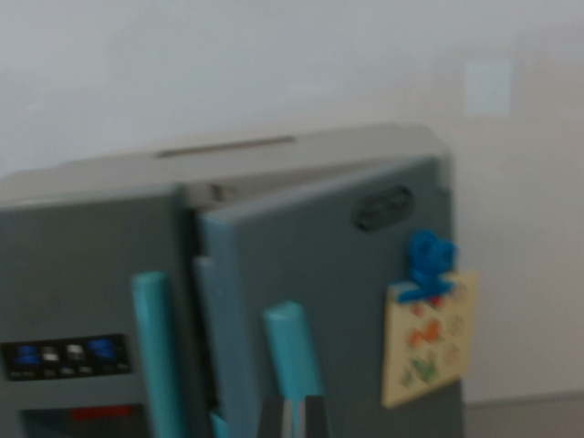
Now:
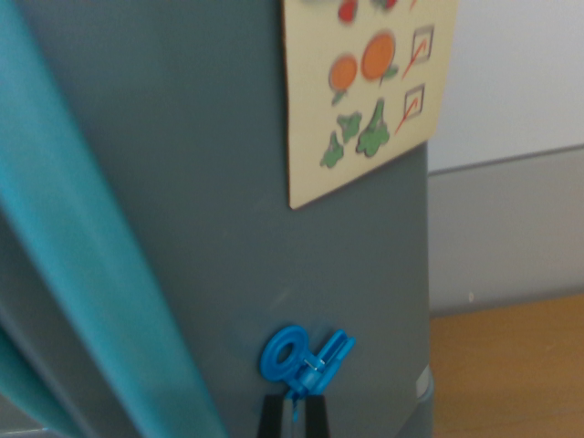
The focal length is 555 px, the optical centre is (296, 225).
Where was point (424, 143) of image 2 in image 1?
[459, 378]
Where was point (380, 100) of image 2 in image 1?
[434, 354]
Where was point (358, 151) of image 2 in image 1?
[421, 379]
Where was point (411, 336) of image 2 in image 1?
out of view
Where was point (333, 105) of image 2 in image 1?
[408, 354]
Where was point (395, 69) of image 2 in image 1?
[442, 339]
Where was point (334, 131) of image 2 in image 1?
[408, 367]
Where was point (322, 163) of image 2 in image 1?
[402, 384]
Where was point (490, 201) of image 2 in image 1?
[519, 436]
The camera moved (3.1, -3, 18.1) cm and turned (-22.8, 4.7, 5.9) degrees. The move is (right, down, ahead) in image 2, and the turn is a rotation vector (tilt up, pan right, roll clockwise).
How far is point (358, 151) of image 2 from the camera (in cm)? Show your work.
Same point in image 1: (421, 379)
Lens distortion: small
With the camera's turn undone = (421, 379) rotated by (22.8, -4.7, -5.9) degrees = (374, 143)
Parallax in x = 374 - 358 = 16 px
Pixels from centre = 374 - 296 = 78 px
Depth = (focal length * move right - pixels from centre * move ahead) / parallax = (555 * 3.1 - 78 * 18.1) / 16 = (1720.5 - 1411.8) / 16 = 308.7 / 16 = 19.3 cm
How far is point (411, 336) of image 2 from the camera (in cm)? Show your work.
Same point in image 1: out of view, so can't triangulate
Depth by eye ≈ 28.3 cm
